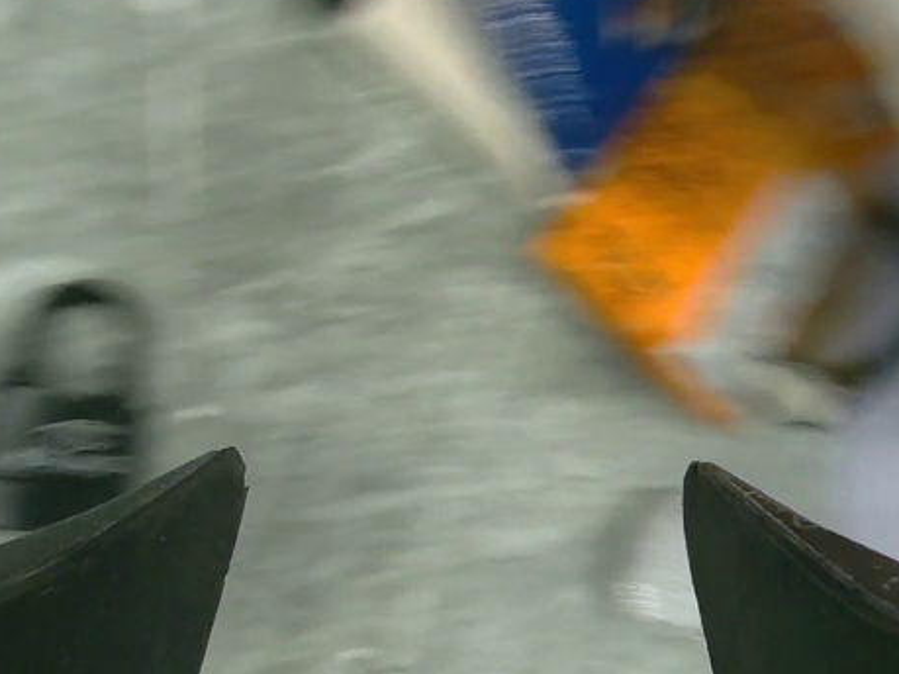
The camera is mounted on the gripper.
Q1. If the hand keeps moving straight where it points, how far until the fingertips are level with the black padlock at [61, 451]? A rough figure will do.
A1. 3 inches

Q2. Which way to the black padlock at [61, 451] from the tool tip, left or right?
A2. left

